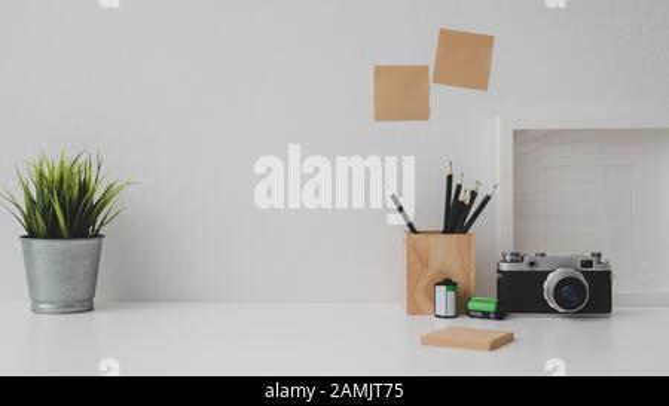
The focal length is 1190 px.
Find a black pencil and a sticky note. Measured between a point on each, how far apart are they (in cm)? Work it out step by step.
Black pencil: pixel (448, 195), depth ≈ 153.4 cm
Sticky note: pixel (463, 60), depth ≈ 158.6 cm
Offset across the image ≈ 18.2 cm
Depth offset = 158.6 - 153.4 = 5.2 cm
Straight-line distance = √(offset across the image² + depth offset²) = √(18.2² + 5.2²) = 18.9 cm
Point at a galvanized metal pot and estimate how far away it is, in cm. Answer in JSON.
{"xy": [61, 272], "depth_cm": 148.3}
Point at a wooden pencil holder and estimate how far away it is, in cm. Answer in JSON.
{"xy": [437, 268], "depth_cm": 149.3}
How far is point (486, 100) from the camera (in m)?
1.590
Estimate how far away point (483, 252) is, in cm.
159.0
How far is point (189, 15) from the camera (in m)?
1.598
